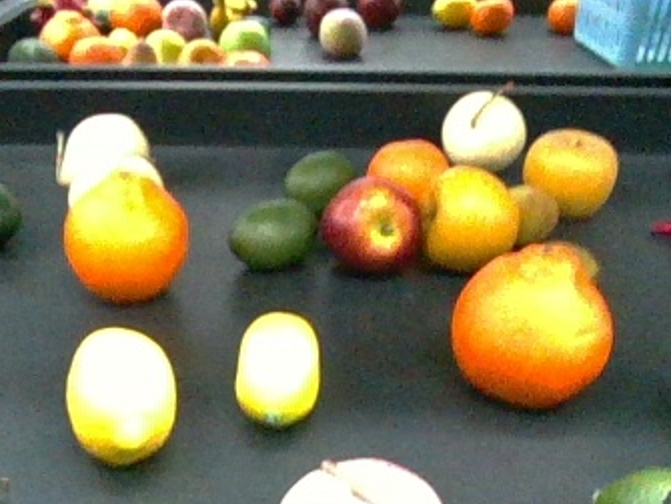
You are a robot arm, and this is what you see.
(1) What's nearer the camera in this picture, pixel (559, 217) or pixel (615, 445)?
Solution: pixel (615, 445)
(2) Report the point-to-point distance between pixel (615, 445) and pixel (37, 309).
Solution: 436 mm
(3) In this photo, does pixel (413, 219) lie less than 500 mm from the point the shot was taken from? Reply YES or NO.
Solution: NO
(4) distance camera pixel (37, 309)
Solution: 621 mm
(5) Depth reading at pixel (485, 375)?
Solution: 516 mm
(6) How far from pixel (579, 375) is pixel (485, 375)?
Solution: 57 mm
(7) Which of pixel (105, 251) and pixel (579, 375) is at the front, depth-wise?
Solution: pixel (579, 375)
